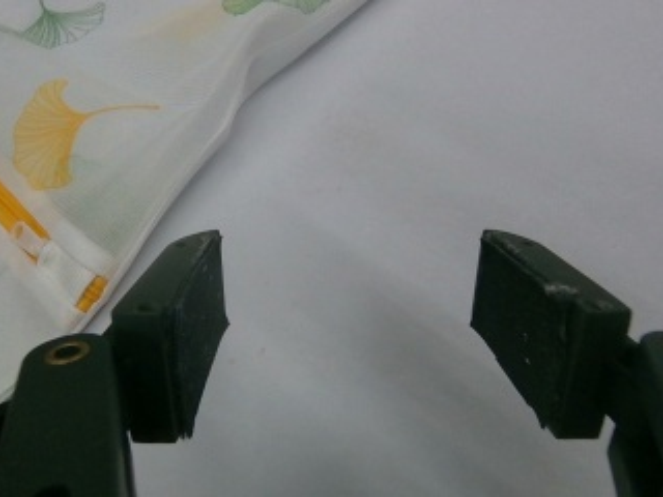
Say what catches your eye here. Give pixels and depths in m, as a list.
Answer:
- bag (42, 125): 0.196 m

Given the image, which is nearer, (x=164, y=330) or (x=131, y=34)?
(x=164, y=330)

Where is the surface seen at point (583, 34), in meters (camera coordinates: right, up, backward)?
(0.104, 0.089, -0.187)

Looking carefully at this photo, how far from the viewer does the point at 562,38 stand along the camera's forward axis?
187mm

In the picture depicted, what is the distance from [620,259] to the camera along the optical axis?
142mm

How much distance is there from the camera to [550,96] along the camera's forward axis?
174 mm

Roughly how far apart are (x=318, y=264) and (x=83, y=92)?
0.14 meters

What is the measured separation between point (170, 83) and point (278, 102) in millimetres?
54

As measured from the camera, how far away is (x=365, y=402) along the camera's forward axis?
13.2 centimetres

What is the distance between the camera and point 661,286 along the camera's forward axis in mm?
137

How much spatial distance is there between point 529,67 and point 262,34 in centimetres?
11.9

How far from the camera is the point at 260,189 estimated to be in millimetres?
172

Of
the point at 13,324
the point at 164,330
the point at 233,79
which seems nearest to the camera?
the point at 164,330

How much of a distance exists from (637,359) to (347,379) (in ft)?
0.27

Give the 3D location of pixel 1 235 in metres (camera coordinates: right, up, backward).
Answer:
(-0.131, 0.005, -0.175)

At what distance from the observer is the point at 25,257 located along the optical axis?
6.68 inches

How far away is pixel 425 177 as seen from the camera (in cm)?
16.5

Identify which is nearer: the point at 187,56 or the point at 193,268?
the point at 193,268
